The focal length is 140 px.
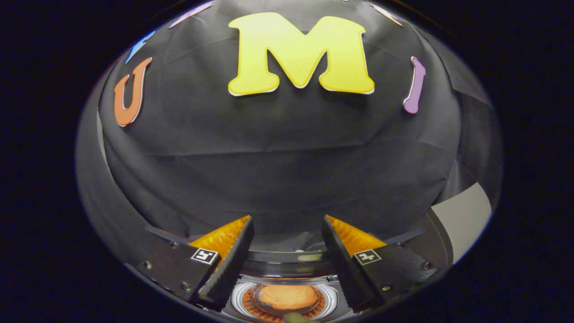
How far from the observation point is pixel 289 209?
0.533 m

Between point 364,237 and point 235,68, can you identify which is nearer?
point 364,237

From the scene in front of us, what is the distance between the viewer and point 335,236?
0.337 feet

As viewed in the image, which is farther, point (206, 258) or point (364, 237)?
point (364, 237)

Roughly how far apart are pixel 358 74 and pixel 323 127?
0.198 meters

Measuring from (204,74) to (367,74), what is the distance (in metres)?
0.415

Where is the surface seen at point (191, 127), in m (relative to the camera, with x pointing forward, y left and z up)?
(0.316, 0.276, 0.113)

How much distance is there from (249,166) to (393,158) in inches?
20.52

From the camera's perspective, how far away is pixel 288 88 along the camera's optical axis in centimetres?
29.5

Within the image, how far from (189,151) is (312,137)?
369 mm

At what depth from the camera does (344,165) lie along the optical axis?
442 millimetres

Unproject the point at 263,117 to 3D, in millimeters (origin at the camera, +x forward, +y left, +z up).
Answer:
(332, 66, 127)

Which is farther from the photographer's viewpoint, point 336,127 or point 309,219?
point 309,219

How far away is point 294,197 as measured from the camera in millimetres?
496

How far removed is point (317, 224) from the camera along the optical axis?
614 millimetres

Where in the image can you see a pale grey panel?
[464, 215]

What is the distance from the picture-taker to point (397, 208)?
2.039ft

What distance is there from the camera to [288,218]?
22.17 inches
